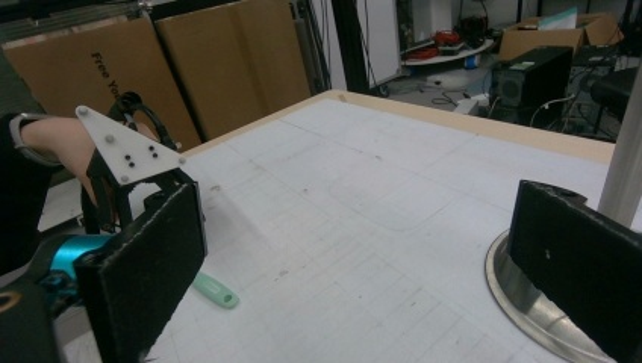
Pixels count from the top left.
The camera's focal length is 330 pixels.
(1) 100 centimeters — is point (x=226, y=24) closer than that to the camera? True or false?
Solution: false
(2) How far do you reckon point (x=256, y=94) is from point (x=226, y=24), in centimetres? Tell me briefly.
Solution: Point (x=226, y=24) lies at a distance from point (x=256, y=94) of about 44.1 centimeters.
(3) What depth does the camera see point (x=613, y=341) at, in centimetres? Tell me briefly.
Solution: Measured from the camera, point (x=613, y=341) is 6.2 centimeters away.
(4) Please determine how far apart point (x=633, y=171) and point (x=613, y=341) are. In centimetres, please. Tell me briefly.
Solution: The vector from point (x=633, y=171) to point (x=613, y=341) has a length of 18.1 centimeters.
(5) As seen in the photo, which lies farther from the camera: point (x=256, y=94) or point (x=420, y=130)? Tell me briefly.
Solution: Between point (x=256, y=94) and point (x=420, y=130), the more distant from the lens is point (x=256, y=94).
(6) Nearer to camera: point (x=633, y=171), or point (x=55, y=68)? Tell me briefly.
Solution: Of point (x=633, y=171) and point (x=55, y=68), the shallower in depth is point (x=633, y=171).
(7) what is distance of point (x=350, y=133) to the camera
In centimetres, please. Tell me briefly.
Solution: The range from the camera to point (x=350, y=133) is 57.1 centimeters.
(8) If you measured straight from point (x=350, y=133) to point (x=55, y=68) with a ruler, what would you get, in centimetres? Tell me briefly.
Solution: The actual distance between point (x=350, y=133) and point (x=55, y=68) is close to 181.1 centimeters.
